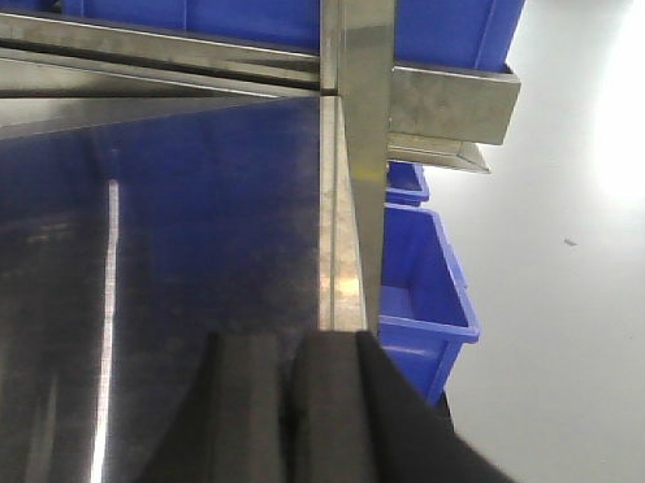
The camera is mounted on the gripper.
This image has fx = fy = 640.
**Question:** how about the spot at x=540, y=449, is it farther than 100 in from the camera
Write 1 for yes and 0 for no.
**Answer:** 0

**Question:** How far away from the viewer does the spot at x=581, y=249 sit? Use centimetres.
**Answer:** 194.0 cm.

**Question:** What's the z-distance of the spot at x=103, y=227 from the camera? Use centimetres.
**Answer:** Approximately 36.1 cm.

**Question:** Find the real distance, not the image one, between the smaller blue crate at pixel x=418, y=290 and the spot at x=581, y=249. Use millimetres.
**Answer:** Around 852 mm.

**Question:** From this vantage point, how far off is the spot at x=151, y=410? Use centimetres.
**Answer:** Looks like 26.0 cm.

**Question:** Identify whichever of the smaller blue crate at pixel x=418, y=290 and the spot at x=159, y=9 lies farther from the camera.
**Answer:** The smaller blue crate at pixel x=418, y=290 is further.

